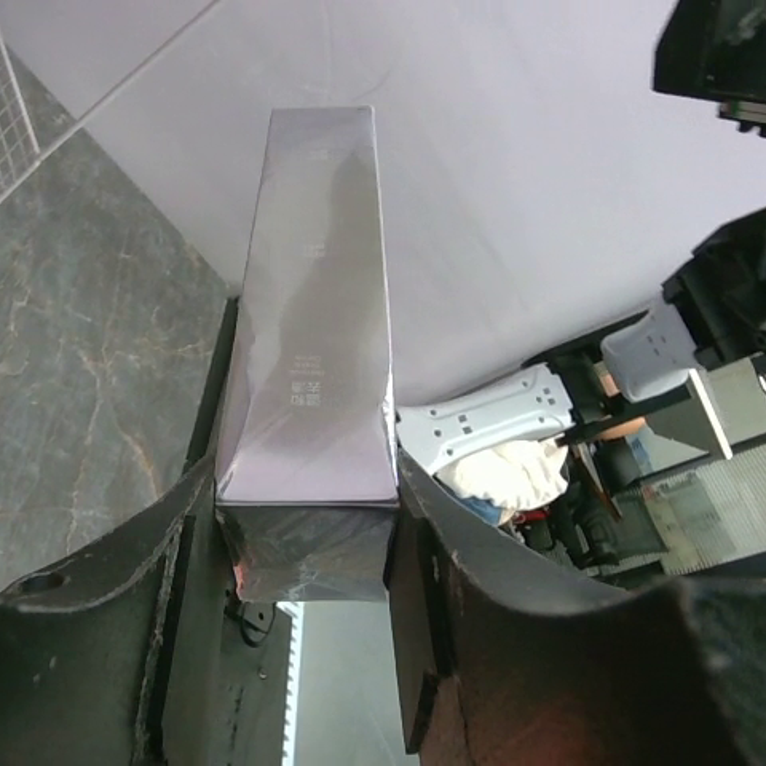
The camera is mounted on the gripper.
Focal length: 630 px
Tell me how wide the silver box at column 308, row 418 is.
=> About 0.035 metres.
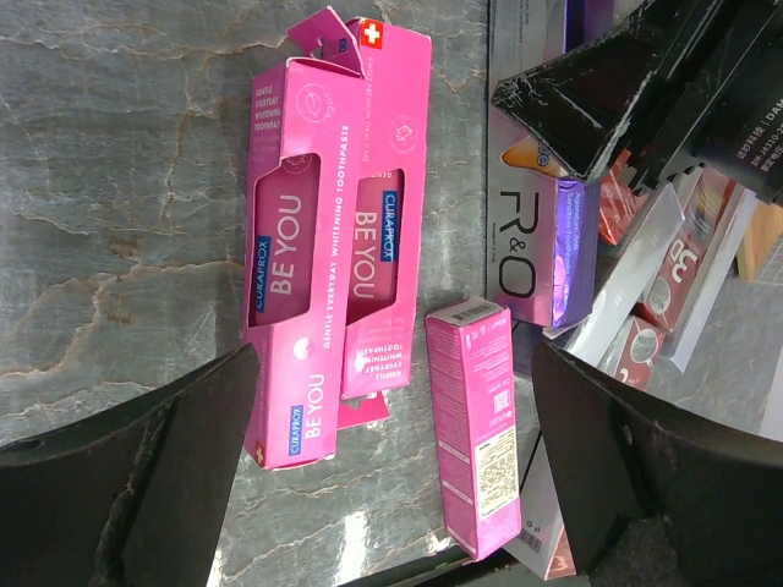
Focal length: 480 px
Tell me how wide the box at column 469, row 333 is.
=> About 0.047 metres.
